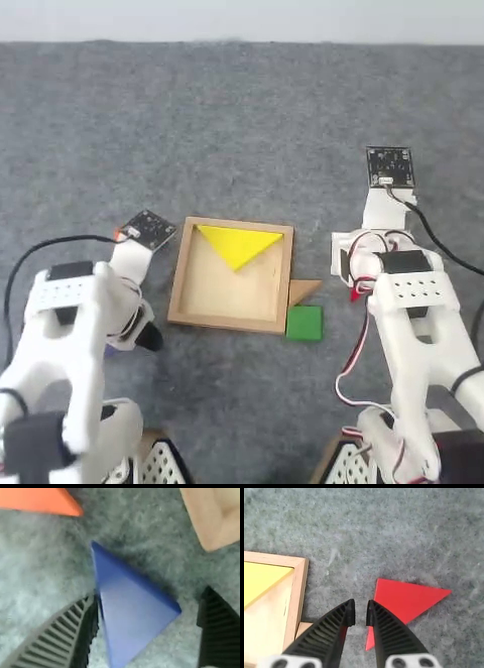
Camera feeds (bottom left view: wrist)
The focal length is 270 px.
distance camera to pixel (197, 640) = 5.3 inches
viewer distance to the blue triangle seen at (132, 613) = 4.7 inches
spatial distance the blue triangle seen at (132, 613) to pixel (30, 640) = 1.7 inches
shallower of pixel (189, 655) and pixel (30, 640) = pixel (30, 640)
pixel (15, 613) vs pixel (9, 504) nearer = pixel (9, 504)
